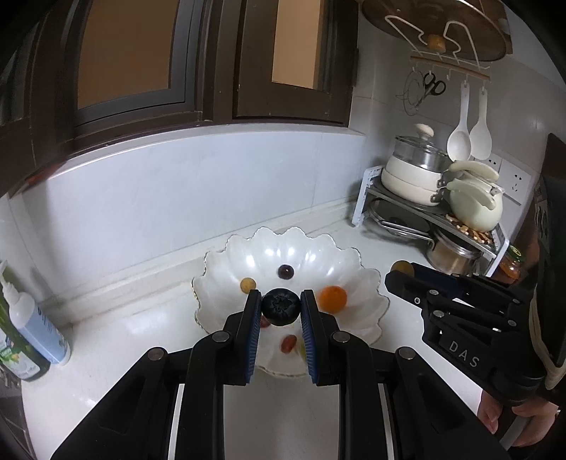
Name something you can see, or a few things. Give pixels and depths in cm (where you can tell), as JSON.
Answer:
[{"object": "dark blueberry", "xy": [281, 306], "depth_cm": 11.4}, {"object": "small yellow-brown fruit", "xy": [248, 284]}, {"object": "scalloped white bowl", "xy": [353, 262], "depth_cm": 36.7}, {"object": "soap bottles", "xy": [34, 329]}, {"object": "dark grape", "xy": [286, 271], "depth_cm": 38.1}, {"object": "red grape", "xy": [288, 342], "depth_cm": 27.3}]

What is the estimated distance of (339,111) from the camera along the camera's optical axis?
503mm

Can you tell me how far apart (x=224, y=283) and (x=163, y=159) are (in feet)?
0.706

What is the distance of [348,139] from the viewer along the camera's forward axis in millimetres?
479

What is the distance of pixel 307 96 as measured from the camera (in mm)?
422

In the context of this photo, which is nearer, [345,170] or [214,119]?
[214,119]

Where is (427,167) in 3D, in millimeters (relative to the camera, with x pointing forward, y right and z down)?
(398, 336, -167)

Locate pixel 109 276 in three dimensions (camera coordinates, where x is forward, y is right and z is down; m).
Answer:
(0.278, -0.288, 0.061)

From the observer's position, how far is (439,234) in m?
0.423

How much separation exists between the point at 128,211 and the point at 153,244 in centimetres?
7.3

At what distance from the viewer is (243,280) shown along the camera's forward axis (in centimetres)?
35.2

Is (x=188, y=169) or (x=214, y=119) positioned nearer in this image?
(x=188, y=169)

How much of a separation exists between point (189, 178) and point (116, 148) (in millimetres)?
128

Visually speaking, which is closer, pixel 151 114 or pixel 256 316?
pixel 256 316

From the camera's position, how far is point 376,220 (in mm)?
519

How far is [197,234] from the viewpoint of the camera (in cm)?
36.4

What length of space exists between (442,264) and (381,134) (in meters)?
0.413

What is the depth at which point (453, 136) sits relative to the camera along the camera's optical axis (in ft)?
1.183
